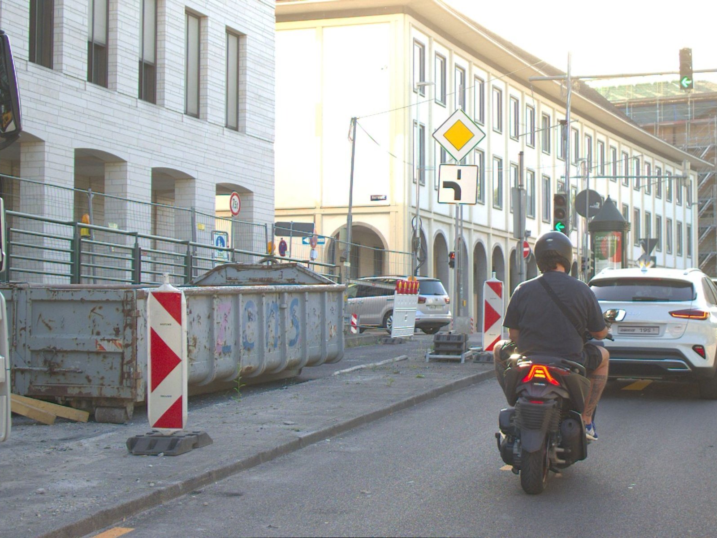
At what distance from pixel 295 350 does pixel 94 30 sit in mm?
15306

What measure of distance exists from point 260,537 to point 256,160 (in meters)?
31.9

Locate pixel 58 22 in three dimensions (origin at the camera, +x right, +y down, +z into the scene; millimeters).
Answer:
(-6106, -4982, 31154)

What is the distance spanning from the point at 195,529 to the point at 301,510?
878 mm

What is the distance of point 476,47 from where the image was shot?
5974 centimetres

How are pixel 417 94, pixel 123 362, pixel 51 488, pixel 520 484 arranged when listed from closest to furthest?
pixel 51 488 < pixel 520 484 < pixel 123 362 < pixel 417 94

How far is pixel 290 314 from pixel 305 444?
20.9ft

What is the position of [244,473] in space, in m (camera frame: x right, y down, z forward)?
(-0.79, 1.41, 10.62)

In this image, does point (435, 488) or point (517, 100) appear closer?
point (435, 488)

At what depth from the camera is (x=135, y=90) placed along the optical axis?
33.6 meters

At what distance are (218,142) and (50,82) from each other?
818 cm

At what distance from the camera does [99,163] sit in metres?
35.5

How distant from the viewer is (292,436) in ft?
40.7

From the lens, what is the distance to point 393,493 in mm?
10068

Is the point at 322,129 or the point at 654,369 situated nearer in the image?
the point at 654,369

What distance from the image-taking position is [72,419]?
1486cm

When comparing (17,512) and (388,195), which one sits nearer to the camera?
(17,512)

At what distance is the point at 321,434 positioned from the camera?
12.7 m

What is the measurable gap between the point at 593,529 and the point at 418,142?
44698 millimetres

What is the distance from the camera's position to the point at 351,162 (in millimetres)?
54130

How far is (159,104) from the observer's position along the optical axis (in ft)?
114

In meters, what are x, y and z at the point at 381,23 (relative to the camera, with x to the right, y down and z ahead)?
(0.82, -8.58, 53.93)

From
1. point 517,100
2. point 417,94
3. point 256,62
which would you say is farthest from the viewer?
point 517,100
